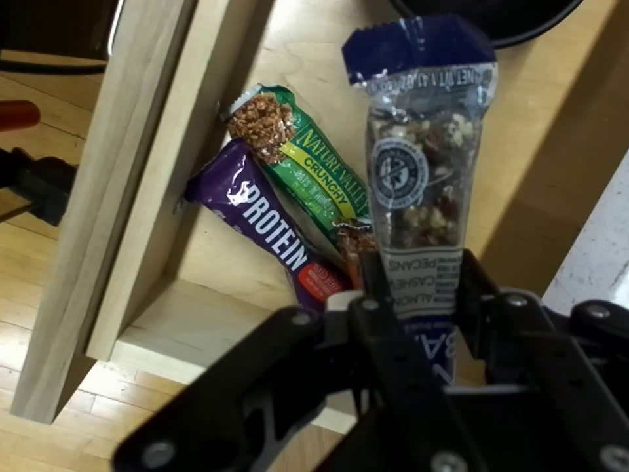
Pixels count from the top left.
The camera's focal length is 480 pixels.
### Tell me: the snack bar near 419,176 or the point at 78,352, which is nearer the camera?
The snack bar near 419,176 is closer to the camera.

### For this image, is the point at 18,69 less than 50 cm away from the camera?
Yep

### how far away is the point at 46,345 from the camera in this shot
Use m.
Roughly 0.225 m.

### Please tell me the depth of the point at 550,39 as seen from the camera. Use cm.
Roughly 29.0 cm from the viewpoint.

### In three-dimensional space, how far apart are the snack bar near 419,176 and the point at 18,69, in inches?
Roughly 7.9 in in a straight line.

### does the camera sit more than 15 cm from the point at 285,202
Yep

